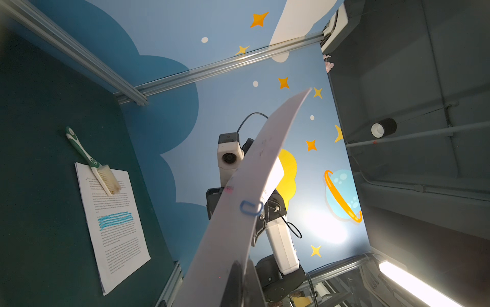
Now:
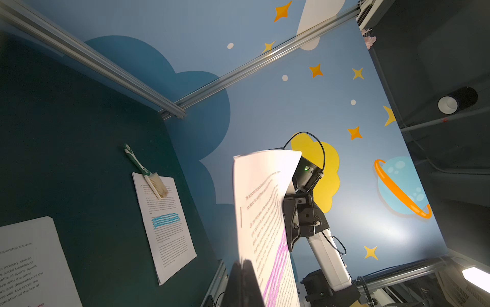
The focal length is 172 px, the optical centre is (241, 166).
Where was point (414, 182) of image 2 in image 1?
[352, 191]
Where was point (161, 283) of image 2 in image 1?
[105, 293]
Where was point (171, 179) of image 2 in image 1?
[126, 173]
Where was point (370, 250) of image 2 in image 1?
[316, 249]
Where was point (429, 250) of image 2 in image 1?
[358, 248]
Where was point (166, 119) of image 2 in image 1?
[123, 104]
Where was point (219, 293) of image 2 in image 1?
[173, 297]
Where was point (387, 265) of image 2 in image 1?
[327, 261]
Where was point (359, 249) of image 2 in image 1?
[307, 248]
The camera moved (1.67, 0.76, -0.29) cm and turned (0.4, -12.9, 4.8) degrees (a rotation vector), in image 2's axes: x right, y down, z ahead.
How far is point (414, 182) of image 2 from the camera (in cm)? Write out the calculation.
Match in image 1: (352, 191)
Lens distortion: small
With the camera's turn undone = (352, 191) rotated by (-0.4, 12.9, -4.8) degrees = (420, 184)
Disparity in x = 420 − 414 = 6 px, too small to triangulate
Depth ≈ 71.1 cm
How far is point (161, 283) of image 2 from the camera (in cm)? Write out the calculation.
Match in image 1: (105, 293)
Lens distortion: small, but non-square pixels can throw off triangulation
Depth ≈ 44.6 cm
